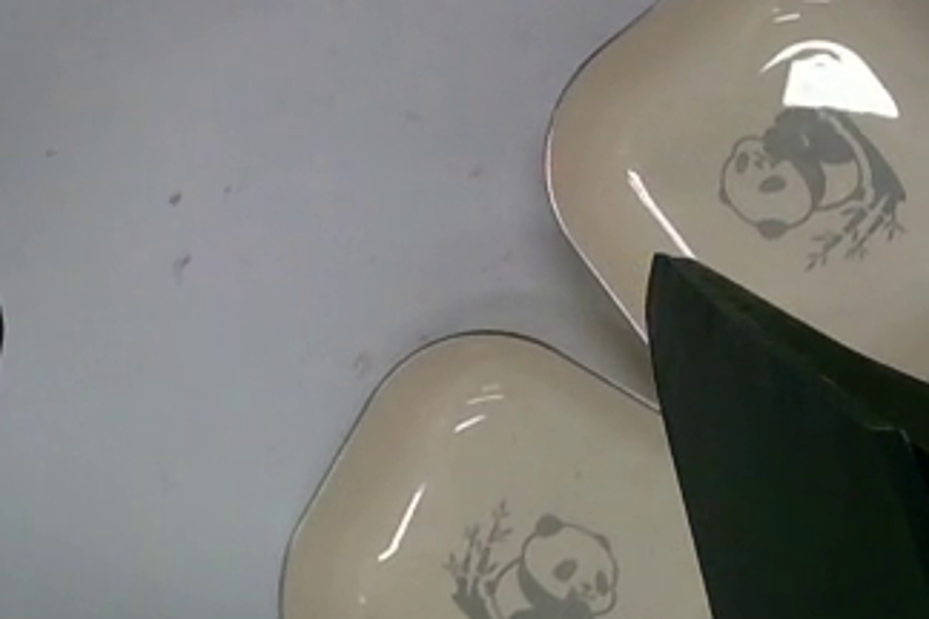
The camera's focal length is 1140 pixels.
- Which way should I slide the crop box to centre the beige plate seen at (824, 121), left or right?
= right
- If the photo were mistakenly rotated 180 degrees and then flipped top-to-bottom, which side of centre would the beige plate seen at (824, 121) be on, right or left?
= left
